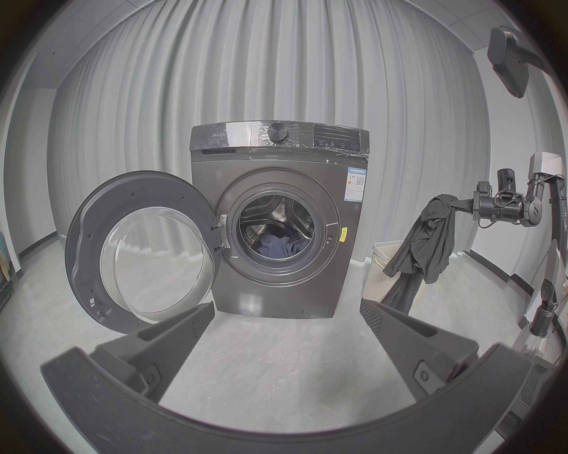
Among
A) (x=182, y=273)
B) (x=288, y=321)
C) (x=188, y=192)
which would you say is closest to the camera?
(x=188, y=192)

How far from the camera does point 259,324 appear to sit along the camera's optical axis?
671 mm

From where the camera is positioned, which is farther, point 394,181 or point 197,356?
point 394,181

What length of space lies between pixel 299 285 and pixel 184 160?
3.600ft

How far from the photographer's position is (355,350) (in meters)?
0.53

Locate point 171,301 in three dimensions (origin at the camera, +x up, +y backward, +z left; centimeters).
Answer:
(-44.7, -72.2, 66.0)

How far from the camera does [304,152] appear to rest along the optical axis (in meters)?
0.43

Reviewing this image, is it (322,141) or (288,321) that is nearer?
(322,141)

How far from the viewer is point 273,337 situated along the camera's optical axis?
2.011 ft

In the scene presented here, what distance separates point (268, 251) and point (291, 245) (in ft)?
0.36

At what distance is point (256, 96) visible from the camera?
0.78m

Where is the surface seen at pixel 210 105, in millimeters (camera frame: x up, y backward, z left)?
(803, -793, 488)

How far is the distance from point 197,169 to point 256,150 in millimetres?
215

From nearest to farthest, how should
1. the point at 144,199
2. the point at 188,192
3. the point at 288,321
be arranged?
1. the point at 144,199
2. the point at 188,192
3. the point at 288,321

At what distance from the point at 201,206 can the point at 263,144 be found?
0.854 feet

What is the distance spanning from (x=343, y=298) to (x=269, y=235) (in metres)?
0.59

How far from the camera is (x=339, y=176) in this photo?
459 mm

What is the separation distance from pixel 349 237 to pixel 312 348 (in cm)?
51.3

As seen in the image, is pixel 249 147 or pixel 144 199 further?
pixel 249 147

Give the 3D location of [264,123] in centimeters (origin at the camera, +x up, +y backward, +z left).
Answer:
(31.0, -41.2, 5.9)

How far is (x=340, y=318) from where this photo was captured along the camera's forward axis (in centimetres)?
70.8

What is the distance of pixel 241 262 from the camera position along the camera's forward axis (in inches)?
23.52

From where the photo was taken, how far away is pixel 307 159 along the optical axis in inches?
17.44
